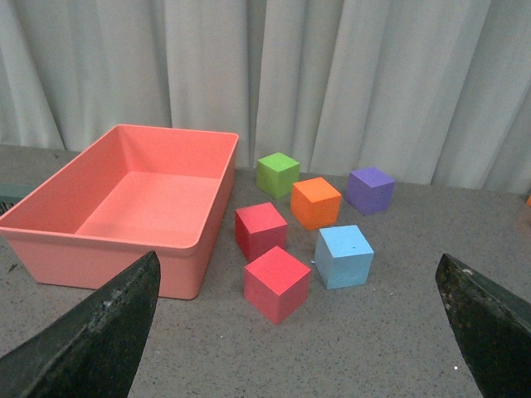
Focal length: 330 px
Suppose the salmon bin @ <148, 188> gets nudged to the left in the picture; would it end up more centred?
no

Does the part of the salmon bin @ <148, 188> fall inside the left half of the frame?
yes

